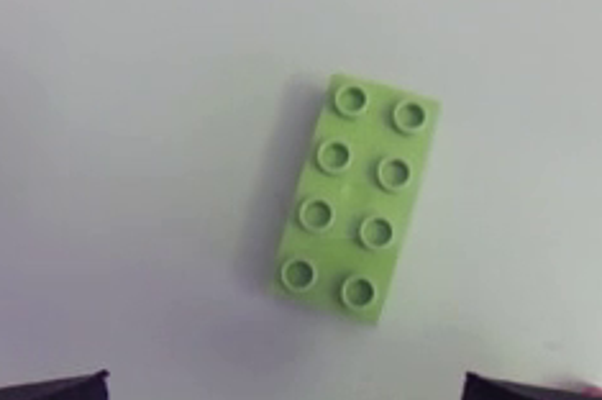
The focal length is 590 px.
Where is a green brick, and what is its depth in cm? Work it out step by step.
Pixel: (375, 126)
Endpoints: (323, 307), (387, 88)
Size in pixels = √((387 - 323)² + (307 - 88)²) = 228 px
Real size ≈ 6.1 cm
Depth = focal length × real size / size in pixels = 590 × 6.1 / 228 = 15.8 cm
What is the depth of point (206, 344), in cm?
17.2
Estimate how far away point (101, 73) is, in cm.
18.2
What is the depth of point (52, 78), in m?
0.184
